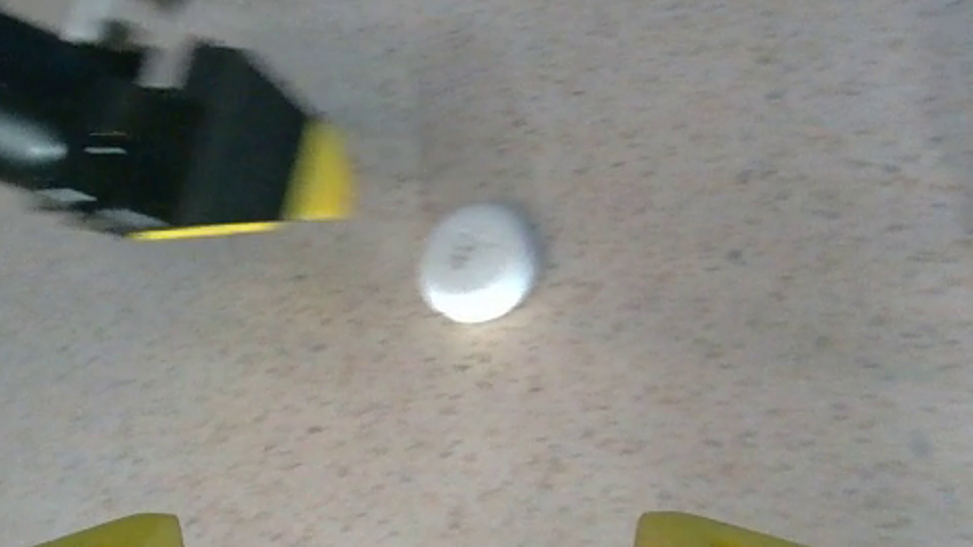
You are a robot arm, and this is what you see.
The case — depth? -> 30.4 cm
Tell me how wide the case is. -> 4.8 cm
